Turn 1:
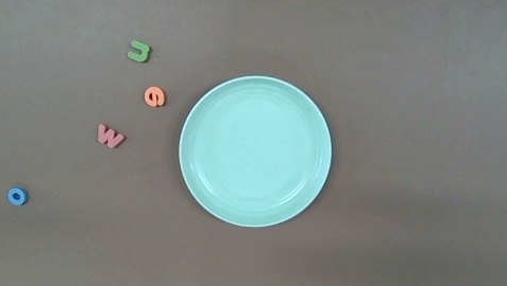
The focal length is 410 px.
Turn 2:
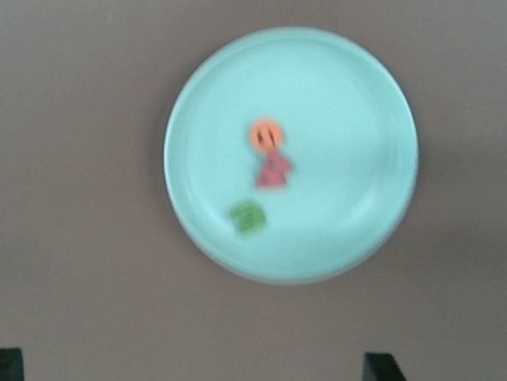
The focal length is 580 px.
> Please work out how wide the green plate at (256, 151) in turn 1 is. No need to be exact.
Around 200 millimeters
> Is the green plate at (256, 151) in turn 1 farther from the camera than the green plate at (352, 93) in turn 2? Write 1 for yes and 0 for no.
1
